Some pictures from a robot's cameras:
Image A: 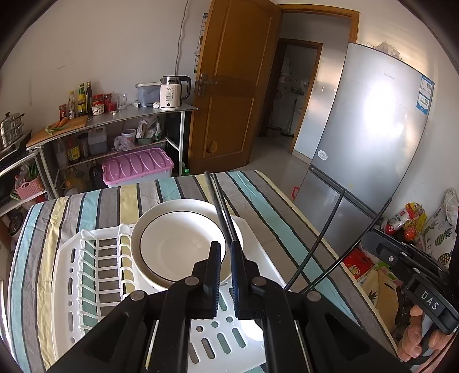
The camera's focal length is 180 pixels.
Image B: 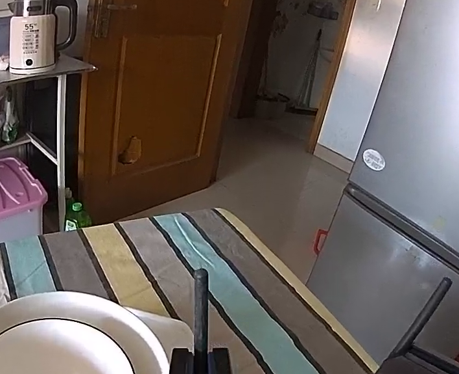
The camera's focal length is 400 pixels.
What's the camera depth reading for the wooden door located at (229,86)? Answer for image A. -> 4.1 feet
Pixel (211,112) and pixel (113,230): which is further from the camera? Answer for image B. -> pixel (211,112)
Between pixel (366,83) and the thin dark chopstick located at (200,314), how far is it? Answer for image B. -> 9.1 feet
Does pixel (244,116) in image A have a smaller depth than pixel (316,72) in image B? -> yes
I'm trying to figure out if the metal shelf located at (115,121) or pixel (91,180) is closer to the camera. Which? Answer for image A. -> the metal shelf located at (115,121)
